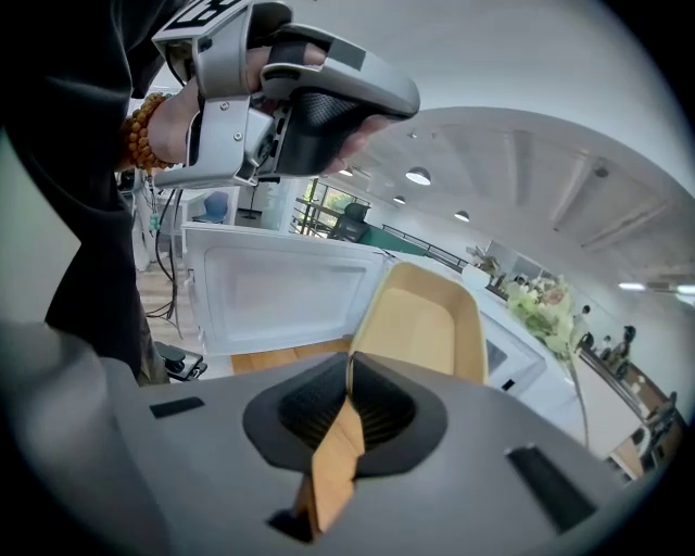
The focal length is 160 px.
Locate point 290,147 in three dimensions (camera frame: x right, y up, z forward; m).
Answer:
(-0.043, 0.094, 0.101)

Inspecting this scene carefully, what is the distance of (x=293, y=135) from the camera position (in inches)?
3.75

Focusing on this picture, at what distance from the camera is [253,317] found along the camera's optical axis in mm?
259

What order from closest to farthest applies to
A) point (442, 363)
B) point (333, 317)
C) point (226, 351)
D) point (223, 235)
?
1. point (442, 363)
2. point (223, 235)
3. point (226, 351)
4. point (333, 317)

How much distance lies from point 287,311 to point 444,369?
0.26 m

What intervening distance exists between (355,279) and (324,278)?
7.6cm

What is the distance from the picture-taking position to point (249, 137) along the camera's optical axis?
0.07 metres

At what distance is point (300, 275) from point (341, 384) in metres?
0.20

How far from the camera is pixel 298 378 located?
0.07 metres

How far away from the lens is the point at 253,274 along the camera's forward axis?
224mm

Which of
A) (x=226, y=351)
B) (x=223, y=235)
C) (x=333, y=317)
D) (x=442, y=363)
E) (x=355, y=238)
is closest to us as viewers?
(x=442, y=363)

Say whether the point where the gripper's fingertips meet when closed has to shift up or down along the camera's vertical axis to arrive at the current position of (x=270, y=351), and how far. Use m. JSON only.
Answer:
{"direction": "down", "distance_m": 0.119}

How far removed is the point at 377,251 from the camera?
335mm

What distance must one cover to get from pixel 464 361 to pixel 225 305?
0.32 metres

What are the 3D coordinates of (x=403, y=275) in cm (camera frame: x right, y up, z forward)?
(6.4, -0.3, 18.1)

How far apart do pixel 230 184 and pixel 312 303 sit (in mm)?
256

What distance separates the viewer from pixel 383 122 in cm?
9.6

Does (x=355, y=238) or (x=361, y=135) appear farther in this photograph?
(x=355, y=238)

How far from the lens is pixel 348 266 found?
0.31m

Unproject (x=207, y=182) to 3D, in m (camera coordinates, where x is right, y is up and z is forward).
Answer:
(-0.087, 0.056, 0.075)

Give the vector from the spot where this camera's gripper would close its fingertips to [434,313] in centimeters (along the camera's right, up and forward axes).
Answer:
(10.7, 0.6, 6.5)

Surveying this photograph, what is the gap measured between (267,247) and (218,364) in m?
0.26

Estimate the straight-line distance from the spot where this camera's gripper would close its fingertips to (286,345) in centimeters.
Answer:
28.0

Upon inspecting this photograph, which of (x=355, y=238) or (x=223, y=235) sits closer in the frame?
(x=223, y=235)

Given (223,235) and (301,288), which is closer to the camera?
(223,235)

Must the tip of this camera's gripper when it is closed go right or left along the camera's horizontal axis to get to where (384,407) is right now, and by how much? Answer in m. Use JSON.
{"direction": "right", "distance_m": 0.026}

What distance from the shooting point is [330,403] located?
0.08m
